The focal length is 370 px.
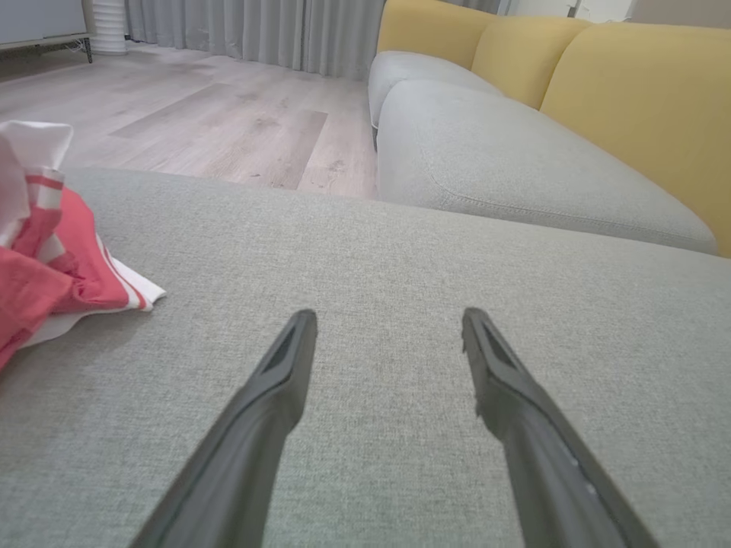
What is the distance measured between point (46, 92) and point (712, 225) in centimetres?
246.1

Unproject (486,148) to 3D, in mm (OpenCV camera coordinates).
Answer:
(223, -233, 686)

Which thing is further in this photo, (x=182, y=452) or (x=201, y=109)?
(x=201, y=109)

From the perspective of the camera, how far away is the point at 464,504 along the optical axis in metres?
0.14

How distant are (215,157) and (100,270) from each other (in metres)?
1.34

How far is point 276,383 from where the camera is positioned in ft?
0.26

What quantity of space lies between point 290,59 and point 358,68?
582mm

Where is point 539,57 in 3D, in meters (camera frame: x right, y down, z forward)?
(0.708, -0.885, 1.497)

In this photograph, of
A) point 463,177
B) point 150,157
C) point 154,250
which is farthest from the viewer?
point 150,157

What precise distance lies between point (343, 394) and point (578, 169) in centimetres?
67.6

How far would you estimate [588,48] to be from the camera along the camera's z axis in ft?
3.95

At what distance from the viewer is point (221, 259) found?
25.1cm

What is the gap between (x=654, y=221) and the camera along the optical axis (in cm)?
58.0

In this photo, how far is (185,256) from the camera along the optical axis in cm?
24.9

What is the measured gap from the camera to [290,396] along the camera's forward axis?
0.08 m

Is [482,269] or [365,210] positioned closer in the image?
[482,269]

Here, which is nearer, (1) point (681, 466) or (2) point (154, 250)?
(1) point (681, 466)

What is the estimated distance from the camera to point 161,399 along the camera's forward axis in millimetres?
163

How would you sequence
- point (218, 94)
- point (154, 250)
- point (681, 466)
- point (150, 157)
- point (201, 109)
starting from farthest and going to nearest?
1. point (218, 94)
2. point (201, 109)
3. point (150, 157)
4. point (154, 250)
5. point (681, 466)

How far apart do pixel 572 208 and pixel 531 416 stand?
59.1 cm

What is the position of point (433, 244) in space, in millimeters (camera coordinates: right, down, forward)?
(57, -24, 309)

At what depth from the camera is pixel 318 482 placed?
0.14m

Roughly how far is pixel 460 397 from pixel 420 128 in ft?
2.52
